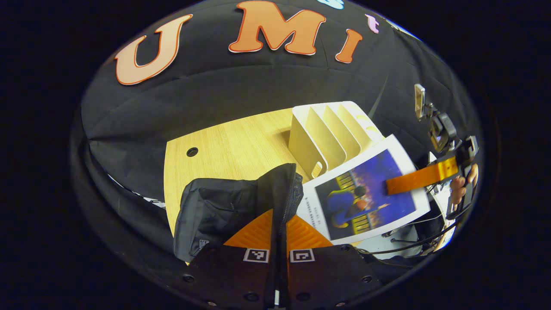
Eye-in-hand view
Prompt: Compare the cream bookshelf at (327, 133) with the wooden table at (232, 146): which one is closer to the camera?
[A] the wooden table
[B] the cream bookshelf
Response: [B] the cream bookshelf

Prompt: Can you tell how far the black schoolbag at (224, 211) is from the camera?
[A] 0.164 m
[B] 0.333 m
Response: [B] 0.333 m

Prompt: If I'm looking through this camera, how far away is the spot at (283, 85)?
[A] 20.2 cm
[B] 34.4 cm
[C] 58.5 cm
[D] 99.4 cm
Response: [C] 58.5 cm

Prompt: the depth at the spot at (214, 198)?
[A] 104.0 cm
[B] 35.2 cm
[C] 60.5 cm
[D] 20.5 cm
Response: [B] 35.2 cm

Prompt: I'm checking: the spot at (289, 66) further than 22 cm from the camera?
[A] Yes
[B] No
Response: [A] Yes

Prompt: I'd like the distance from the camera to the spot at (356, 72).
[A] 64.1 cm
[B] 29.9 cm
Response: [A] 64.1 cm

